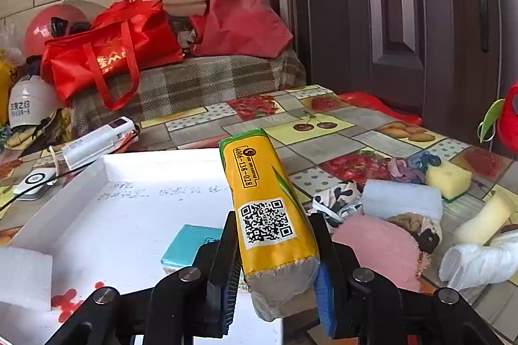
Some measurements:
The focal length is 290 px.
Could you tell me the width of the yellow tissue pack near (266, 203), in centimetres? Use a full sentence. The yellow tissue pack near (266, 203) is approximately 2.4 centimetres in width.
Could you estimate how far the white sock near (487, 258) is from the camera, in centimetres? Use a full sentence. The white sock near (487, 258) is at a depth of 15.6 centimetres.
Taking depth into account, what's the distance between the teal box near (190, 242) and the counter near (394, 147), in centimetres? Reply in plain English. Straight-line distance, the teal box near (190, 242) to the counter near (394, 147): 34.5 centimetres.
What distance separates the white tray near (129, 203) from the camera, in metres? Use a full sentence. The distance between the lens and the white tray near (129, 203) is 0.314 metres.
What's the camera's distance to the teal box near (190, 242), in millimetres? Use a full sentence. The teal box near (190, 242) has a depth from the camera of 210 millimetres.
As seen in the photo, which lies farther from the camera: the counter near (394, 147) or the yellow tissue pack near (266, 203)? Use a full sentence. Between the counter near (394, 147) and the yellow tissue pack near (266, 203), the greater distance from the camera belongs to the counter.
